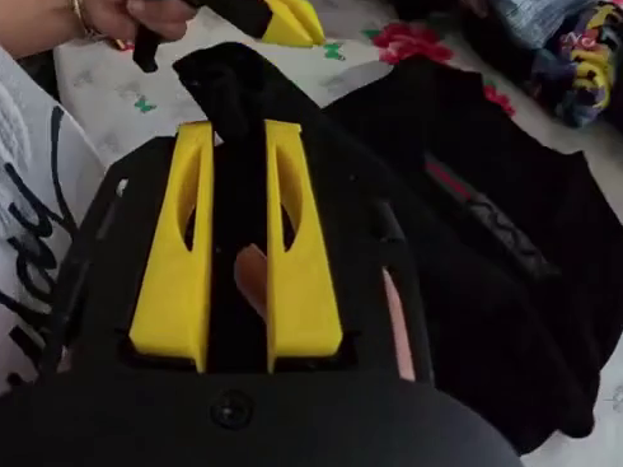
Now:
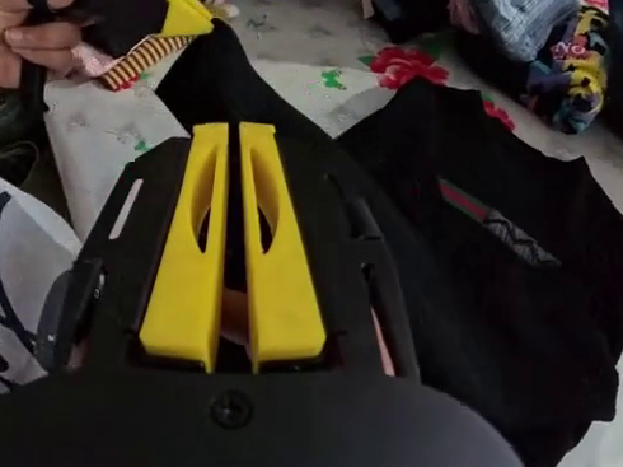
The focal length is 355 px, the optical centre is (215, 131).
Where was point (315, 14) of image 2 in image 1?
out of view
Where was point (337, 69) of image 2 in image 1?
[339, 41]
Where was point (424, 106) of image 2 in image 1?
[420, 83]
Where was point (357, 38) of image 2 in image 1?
[364, 13]
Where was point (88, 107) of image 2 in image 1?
[96, 65]
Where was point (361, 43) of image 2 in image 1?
[368, 18]
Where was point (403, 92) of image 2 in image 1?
[402, 67]
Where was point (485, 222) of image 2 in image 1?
[468, 203]
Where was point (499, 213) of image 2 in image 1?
[484, 196]
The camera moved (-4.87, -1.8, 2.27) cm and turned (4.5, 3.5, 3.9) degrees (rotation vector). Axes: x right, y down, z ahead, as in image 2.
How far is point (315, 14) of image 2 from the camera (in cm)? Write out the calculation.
Same point in image 1: out of view, so can't triangulate
Depth ≈ 88.2 cm
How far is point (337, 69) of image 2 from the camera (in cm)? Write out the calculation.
Same point in image 1: (339, 41)
Lens distortion: too large to triangulate
Depth ≈ 72.5 cm
